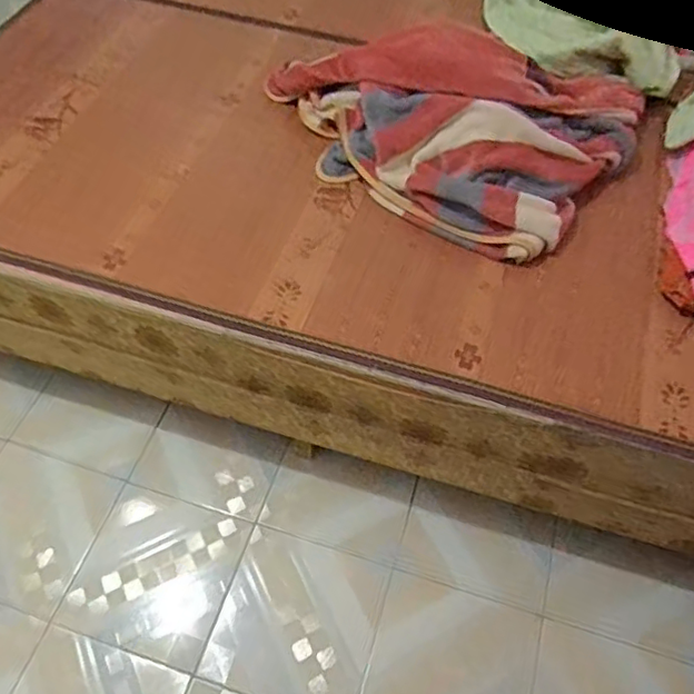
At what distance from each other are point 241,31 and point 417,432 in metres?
1.08

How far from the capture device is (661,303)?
112.9 centimetres

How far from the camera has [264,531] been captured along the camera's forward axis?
1355 mm

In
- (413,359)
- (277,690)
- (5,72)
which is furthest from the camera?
(5,72)

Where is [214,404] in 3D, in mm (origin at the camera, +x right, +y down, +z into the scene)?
(-276, 119, 1327)

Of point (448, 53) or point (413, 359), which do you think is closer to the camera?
point (413, 359)

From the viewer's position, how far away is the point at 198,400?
134.2 cm

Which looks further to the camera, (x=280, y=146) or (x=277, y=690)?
(x=280, y=146)

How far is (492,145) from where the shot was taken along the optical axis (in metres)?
1.19

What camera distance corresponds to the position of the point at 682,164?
4.326ft

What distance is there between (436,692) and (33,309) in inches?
40.85

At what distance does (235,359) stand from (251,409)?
21.6 centimetres

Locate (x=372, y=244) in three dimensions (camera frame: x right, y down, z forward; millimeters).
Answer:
(48, -195, 1216)

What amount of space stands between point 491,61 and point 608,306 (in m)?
0.56

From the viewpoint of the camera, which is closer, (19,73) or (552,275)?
(552,275)

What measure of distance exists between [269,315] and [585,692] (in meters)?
0.92

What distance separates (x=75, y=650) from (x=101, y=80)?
1228 mm

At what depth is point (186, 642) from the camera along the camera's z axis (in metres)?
1.23

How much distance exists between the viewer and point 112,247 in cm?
120.1

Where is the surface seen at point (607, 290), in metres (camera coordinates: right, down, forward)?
(0.470, -0.101, 1.154)

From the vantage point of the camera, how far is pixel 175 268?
1.19 metres

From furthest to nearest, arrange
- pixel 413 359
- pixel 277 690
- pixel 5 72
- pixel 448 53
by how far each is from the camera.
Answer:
pixel 5 72 → pixel 448 53 → pixel 277 690 → pixel 413 359

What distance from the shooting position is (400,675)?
120.9cm
